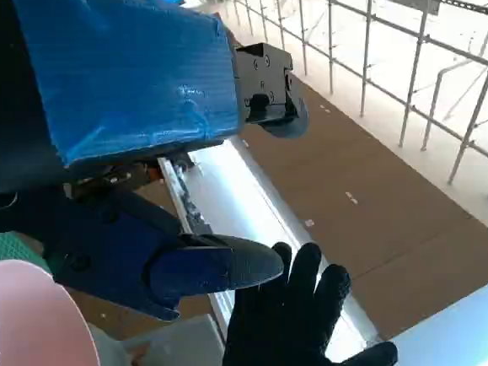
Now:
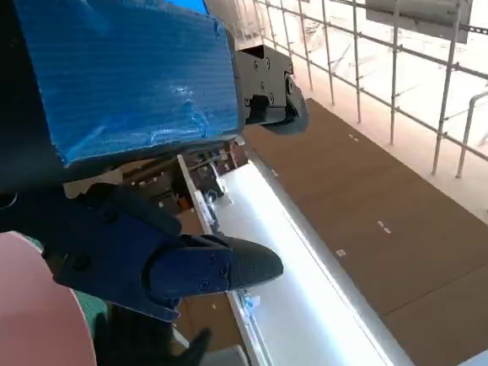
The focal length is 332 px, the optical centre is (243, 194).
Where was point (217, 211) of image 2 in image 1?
[187, 182]
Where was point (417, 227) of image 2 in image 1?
[383, 197]
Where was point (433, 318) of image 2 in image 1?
[394, 283]
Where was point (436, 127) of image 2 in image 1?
[404, 100]
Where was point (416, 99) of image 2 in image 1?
[387, 70]
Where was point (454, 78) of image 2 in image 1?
[424, 50]
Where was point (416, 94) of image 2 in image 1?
[387, 65]
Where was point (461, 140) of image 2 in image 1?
[427, 113]
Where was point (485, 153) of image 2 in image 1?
[448, 127]
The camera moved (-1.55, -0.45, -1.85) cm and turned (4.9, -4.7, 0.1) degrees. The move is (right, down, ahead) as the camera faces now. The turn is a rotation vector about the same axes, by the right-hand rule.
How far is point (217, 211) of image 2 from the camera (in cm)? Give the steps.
Same point in image 1: (187, 182)
Lens distortion: small
Without the rotation = (187, 182) rotated by (-4.9, 4.7, -0.1) degrees = (215, 210)
Disparity in x = 215 - 217 = -2 px, too small to triangulate
Depth by eye ~ 304.4 cm
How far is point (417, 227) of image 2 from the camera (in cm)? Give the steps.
Same point in image 1: (383, 197)
Lens distortion: small
Without the rotation = (383, 197) rotated by (-4.9, 4.7, -0.1) degrees = (417, 226)
Disparity in y = 226 - 227 = -1 px, too small to triangulate
Depth by eye ~ 196.0 cm
